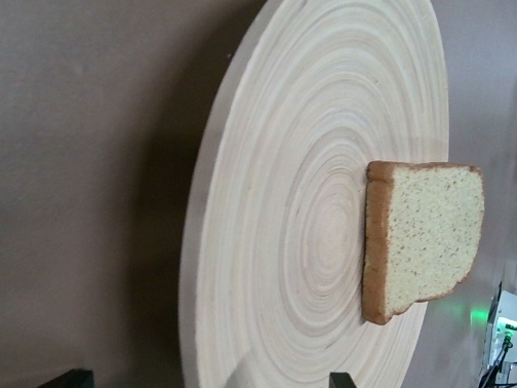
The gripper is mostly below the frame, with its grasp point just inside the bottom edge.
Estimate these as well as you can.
In image terms, is the bread slice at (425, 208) left of the end effector? Reply YES or NO. NO.
Do the fingers need to come up or go down in the wrist cam's view to aim at the bread slice? Up.
Would a 6 cm advance of the TCP along its approach vector fall short of the bread slice? Reply YES or NO. YES.
